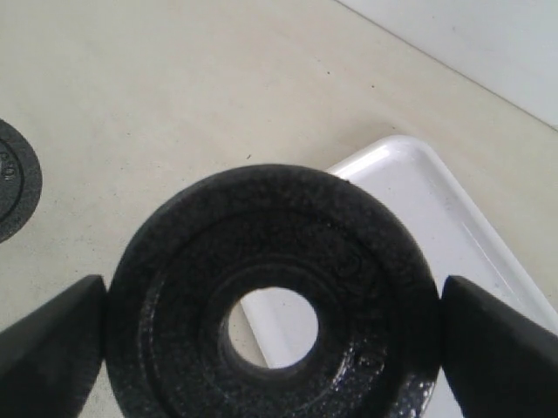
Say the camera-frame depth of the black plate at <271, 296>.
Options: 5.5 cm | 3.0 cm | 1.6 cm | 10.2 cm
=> 10.2 cm
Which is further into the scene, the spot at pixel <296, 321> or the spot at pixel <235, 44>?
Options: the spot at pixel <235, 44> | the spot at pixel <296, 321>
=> the spot at pixel <235, 44>
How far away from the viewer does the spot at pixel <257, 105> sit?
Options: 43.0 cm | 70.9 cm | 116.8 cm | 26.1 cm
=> 43.0 cm
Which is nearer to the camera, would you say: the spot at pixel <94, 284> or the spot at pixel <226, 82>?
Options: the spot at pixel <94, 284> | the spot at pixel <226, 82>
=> the spot at pixel <94, 284>
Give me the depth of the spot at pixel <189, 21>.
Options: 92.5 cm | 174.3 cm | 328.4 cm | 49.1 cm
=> 49.1 cm
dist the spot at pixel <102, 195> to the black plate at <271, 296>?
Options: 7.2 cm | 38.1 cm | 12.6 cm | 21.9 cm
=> 38.1 cm
